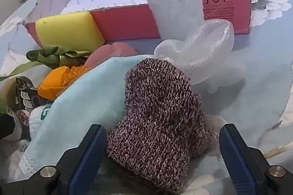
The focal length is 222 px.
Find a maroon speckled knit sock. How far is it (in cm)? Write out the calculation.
Position in the image: (159, 120)
Endpoints: (129, 172), (187, 78)
Apparent span = √((187 − 129)² + (172 − 78)²) = 110 px
Physical span ≈ 5.8 cm
Distance from the camera = focal length × physical span ÷ apparent span = 222 × 5.8 ÷ 110 = 11.7 cm
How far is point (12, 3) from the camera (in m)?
1.28
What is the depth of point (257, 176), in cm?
7.1
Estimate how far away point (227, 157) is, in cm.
9.9
